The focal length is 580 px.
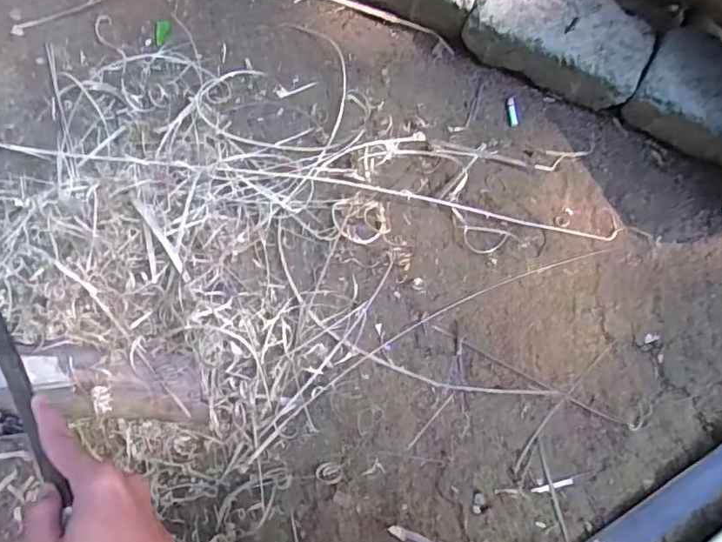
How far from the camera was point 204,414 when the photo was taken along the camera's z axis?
0.54 metres

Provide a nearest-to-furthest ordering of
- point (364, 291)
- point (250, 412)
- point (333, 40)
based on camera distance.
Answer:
point (250, 412)
point (364, 291)
point (333, 40)

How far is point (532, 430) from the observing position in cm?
60.3

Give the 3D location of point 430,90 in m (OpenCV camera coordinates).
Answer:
(0.085, -0.222, 0.717)

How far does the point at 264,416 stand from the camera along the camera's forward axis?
1.877 feet

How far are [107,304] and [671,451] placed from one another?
0.59 meters

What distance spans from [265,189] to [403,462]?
32.5 cm

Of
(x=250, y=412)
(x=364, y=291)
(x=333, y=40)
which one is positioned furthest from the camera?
(x=333, y=40)

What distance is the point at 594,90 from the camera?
67.4cm

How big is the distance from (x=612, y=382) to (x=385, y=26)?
50.3cm

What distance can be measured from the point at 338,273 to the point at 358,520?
0.25 metres

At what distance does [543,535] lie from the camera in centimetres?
57.0

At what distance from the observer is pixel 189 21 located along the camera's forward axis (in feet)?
2.36

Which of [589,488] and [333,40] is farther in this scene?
[333,40]

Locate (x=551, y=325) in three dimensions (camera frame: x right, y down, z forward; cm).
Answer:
(20.8, 6.0, 63.9)

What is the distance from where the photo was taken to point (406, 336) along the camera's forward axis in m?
0.62

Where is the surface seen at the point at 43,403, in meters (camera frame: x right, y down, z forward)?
(-0.207, 0.086, 0.370)

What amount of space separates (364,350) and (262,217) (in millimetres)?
185

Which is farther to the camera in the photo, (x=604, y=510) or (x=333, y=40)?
(x=333, y=40)

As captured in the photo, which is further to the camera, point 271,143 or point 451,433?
point 271,143

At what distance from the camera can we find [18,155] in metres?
0.64

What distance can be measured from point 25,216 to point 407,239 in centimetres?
41.1

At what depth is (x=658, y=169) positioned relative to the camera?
0.70m
